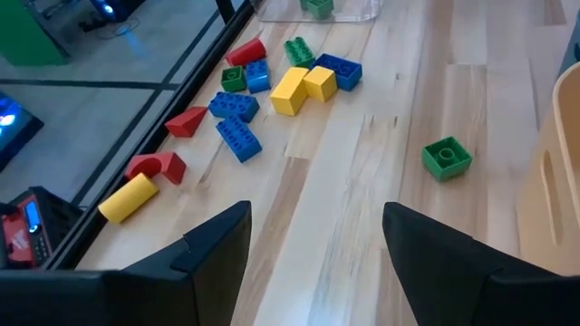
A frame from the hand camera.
Q1. Suppose a calibration error shifted a marker from the green block @ 448,158 to the red wedge-like block @ 182,126. In which direction is the shift, right or left? Answer in JSON.
A1. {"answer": "left"}

Q2. If the yellow oblong block @ 131,196 and the green block @ 448,158 traded places, would the yellow oblong block @ 131,196 end up to the right or left of the green block @ 448,158? Answer in JSON.
A2. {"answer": "right"}

Q3. Trimming one side off the image so that the red wedge-like block @ 182,126 stays in, which side goes, the left or right? Answer in JSON.
A3. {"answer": "right"}

